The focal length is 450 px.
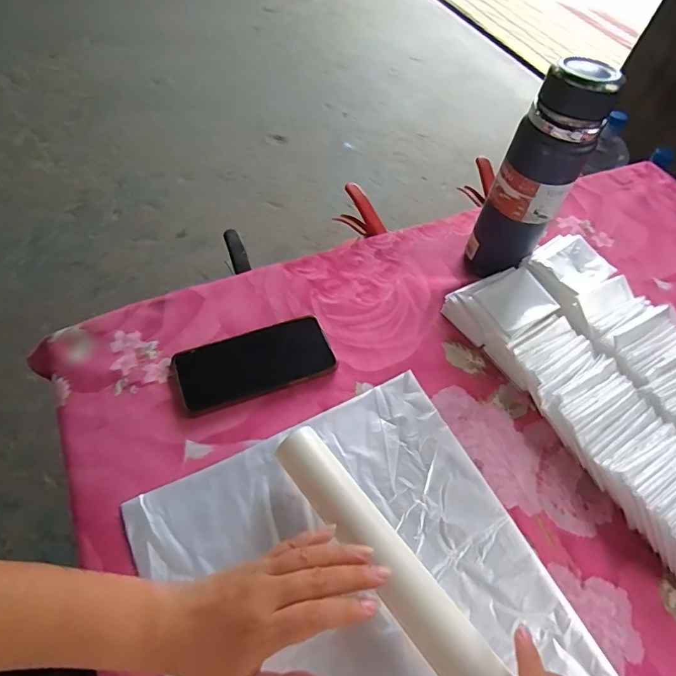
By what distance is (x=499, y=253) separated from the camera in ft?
1.81

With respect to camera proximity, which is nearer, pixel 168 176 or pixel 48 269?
pixel 48 269

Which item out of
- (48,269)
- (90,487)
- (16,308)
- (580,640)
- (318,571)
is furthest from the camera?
(48,269)

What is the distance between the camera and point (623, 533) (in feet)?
1.34

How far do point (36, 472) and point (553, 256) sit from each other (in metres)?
1.03

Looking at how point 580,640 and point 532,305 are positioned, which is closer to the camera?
point 580,640

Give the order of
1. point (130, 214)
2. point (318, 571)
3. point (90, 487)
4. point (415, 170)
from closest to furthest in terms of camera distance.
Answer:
1. point (318, 571)
2. point (90, 487)
3. point (130, 214)
4. point (415, 170)

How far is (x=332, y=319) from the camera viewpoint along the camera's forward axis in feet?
1.72

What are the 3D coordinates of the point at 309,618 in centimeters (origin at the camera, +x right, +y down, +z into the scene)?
(-1.7, 16.8, 26.8)

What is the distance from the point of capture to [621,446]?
1.380ft

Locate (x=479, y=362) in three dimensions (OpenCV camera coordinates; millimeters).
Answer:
(157, 27, 501)

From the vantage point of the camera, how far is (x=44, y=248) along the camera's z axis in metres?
1.24

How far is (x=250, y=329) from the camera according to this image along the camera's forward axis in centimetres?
51.2

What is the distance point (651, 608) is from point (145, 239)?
1357 millimetres

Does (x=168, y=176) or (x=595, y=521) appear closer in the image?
(x=595, y=521)

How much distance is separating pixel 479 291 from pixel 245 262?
1.057 ft

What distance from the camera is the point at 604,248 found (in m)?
0.62

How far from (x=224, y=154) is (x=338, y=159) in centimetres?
41.5

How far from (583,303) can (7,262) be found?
1281mm

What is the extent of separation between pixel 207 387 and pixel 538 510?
33.8cm

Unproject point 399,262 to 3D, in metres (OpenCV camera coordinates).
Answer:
(0.080, -0.098, 0.584)

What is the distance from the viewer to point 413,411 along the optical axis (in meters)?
0.46

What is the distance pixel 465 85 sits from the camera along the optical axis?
191.9 cm
